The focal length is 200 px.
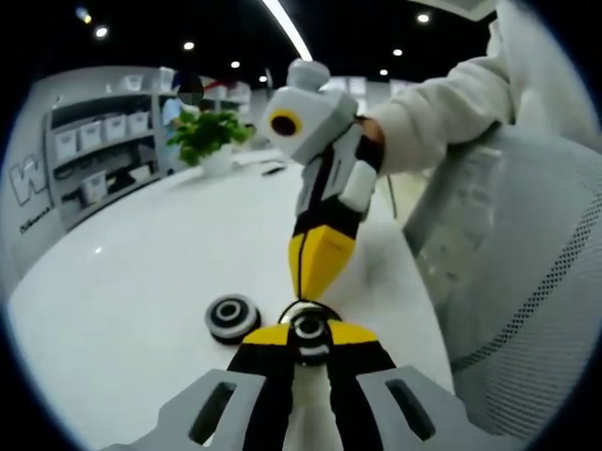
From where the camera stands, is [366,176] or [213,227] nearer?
[366,176]

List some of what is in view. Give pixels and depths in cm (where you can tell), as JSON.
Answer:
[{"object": "thin black rubber ring", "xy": [306, 306]}, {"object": "wheel", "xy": [232, 317], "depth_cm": 12.7}]

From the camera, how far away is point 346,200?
123 millimetres

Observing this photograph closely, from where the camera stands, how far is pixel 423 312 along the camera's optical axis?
0.460 ft

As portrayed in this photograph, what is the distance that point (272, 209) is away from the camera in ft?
1.184

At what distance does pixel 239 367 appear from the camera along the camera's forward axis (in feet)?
0.198

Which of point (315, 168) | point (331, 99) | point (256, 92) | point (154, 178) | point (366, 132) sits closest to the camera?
point (331, 99)

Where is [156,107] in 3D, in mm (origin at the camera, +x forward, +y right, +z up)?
(1521, -1761, 1465)

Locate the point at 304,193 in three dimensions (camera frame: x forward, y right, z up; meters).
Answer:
(0.177, -0.001, 0.034)

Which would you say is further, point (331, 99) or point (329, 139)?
point (329, 139)

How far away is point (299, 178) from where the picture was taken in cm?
56.3

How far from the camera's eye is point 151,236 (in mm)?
296

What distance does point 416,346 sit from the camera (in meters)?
0.114

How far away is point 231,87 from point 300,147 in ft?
14.831

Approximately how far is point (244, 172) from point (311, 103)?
2.222ft

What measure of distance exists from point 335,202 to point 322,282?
0.052 m

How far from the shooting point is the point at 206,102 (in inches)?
102.04

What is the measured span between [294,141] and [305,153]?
1.8 centimetres
